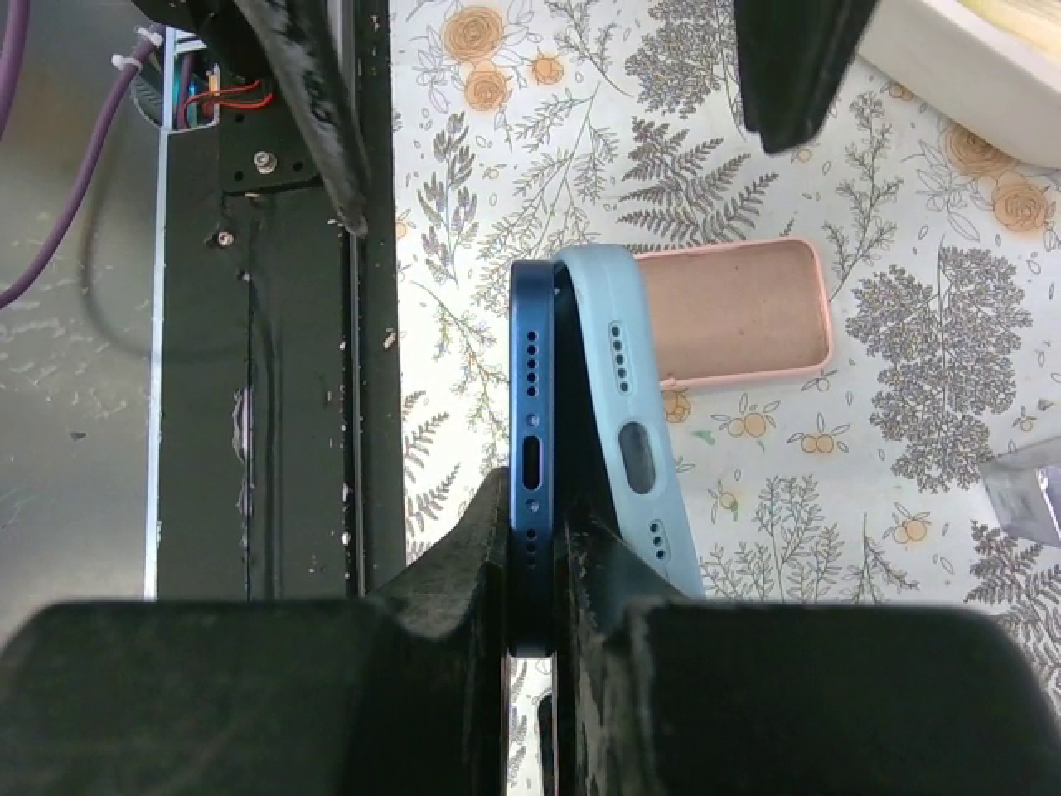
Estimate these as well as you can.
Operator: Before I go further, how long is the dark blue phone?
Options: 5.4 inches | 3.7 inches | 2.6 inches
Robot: 2.6 inches
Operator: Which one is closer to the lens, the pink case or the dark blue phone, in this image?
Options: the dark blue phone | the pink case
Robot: the dark blue phone
